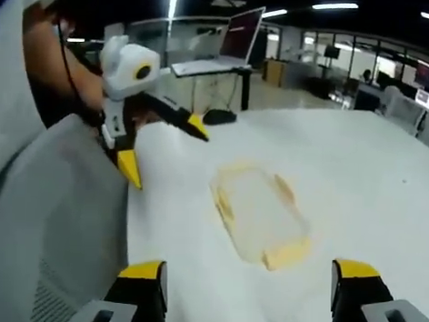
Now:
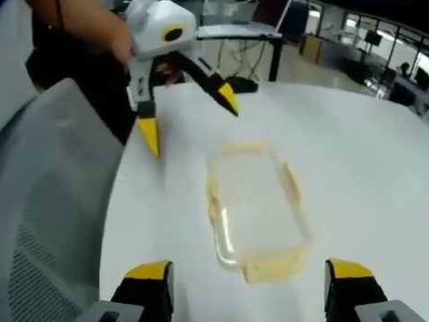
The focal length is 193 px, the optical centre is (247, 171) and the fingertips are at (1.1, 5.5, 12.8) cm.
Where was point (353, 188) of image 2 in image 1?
[335, 187]
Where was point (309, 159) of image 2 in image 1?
[294, 170]
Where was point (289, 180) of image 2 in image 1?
[281, 186]
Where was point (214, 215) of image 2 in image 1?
[229, 221]
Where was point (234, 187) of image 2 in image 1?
[238, 198]
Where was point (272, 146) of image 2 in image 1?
[261, 164]
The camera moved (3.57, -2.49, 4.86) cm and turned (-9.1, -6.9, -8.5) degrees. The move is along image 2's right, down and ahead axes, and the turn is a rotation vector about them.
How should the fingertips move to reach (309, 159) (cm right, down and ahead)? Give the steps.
Match in image 1: (294, 170)
Lens distortion: too large to triangulate
Depth by eye ≈ 31.1 cm
Right of the camera ≈ 10.4 cm
Down from the camera ≈ -2.0 cm
Offset = (right, down, depth) − fingertips = (10.4, -2.0, 31.1) − (1.1, 5.5, 12.8) = (9.3, -7.5, 18.3) cm
Between the fingers? no
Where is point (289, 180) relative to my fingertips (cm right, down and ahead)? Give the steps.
Match in image 1: (281, 186)
Lens distortion: small
With the camera's turn undone = (281, 186) rotated by (9.1, 6.9, 8.5) degrees = (305, 162)
Disparity in y = 162 − 180 = -18 px
Pixels from centre = 162 − 171 = -9 px
Depth = (focal length × move down − pixels from centre × move ahead) / disparity = (193 × (-2.49) − (-9) × 4.86) / (-18) = (-480.57 − (-43.74)) / (-18) = -436.83 / (-18) = 24.3 cm
Right of the camera = (x − centre x) × depth / focal length = (289 − 247) × 24.3 / 193 = 5.3 cm
Down from the camera = (y − centre y) × depth / focal length = (180 − 171) × 24.3 / 193 = 1.1 cm
Offset = (right, down, depth) − fingertips = (5.3, 1.1, 24.3) − (1.1, 5.5, 12.8) = (4.2, -4.4, 11.5) cm
Between the fingers? no
